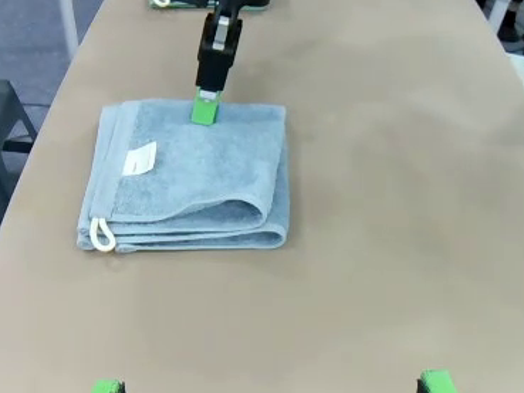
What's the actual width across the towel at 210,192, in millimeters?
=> 187 millimetres
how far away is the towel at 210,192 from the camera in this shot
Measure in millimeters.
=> 448 millimetres
